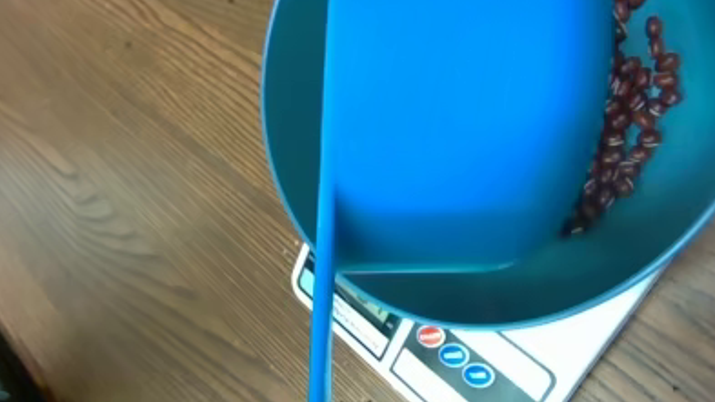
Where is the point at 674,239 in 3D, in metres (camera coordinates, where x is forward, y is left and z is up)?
(0.151, -0.080, -0.010)

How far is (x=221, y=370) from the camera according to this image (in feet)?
1.273

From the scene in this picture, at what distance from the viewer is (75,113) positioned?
500mm

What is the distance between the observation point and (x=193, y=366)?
0.404 meters

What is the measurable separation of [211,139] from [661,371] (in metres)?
0.296

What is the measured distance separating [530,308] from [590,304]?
0.069 feet

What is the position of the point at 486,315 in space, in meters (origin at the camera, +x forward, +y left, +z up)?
(0.182, -0.040, -0.035)

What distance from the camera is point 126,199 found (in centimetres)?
45.5

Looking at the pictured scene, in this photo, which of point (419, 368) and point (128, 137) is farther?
point (128, 137)

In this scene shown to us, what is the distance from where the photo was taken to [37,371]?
0.529 metres

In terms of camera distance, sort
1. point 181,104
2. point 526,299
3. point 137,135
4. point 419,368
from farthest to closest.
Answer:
point 137,135, point 181,104, point 419,368, point 526,299

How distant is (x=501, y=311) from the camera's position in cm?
18.1

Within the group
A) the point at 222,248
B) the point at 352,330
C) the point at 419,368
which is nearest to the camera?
the point at 419,368

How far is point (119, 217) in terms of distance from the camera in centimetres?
45.9

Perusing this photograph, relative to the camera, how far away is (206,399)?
39.6cm

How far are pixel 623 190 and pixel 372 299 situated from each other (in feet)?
0.321

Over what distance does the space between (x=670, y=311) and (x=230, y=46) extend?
299 millimetres

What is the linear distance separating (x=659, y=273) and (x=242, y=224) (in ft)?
0.791

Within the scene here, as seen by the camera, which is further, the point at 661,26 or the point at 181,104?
the point at 181,104

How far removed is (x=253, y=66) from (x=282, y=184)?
0.576 feet

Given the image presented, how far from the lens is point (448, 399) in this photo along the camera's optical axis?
0.905 ft

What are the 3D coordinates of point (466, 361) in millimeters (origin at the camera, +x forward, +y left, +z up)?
(268, -50, -73)
